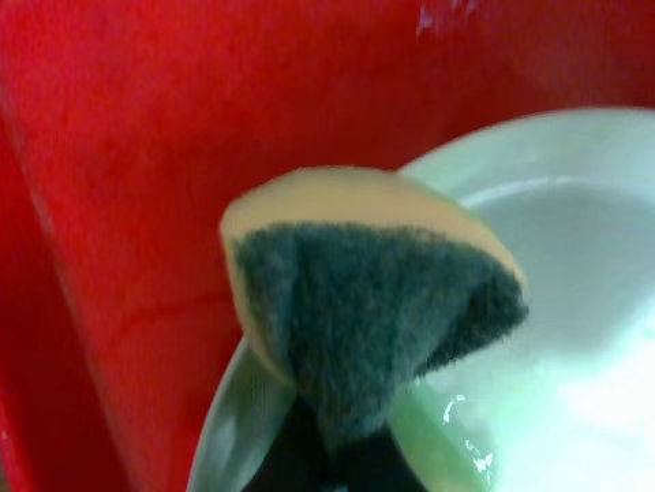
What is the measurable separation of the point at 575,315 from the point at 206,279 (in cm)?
9.2

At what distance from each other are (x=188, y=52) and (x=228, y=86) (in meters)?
0.01

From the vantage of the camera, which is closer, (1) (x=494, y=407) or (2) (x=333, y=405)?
(2) (x=333, y=405)

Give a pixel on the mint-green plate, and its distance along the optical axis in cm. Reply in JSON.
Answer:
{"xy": [639, 315], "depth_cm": 10.9}

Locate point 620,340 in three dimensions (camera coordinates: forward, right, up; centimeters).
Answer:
(10.9, 7.4, -2.4)

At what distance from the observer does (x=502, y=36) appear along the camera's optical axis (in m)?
0.12

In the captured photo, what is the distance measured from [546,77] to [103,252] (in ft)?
0.42

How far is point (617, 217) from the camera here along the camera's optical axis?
0.356 feet

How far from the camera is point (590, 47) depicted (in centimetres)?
12.4

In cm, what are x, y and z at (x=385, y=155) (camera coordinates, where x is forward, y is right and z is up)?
(11.7, 1.5, 2.4)

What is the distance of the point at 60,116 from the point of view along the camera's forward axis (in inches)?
4.48

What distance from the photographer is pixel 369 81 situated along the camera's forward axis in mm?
119

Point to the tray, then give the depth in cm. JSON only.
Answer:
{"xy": [108, 164], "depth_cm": 11.3}

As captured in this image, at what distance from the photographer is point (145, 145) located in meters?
0.11

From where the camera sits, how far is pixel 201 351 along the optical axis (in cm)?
10.9

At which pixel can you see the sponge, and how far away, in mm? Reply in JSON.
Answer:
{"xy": [366, 301], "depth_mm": 76}

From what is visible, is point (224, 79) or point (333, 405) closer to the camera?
point (333, 405)

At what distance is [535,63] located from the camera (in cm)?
12.2

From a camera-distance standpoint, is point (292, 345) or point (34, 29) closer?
point (292, 345)
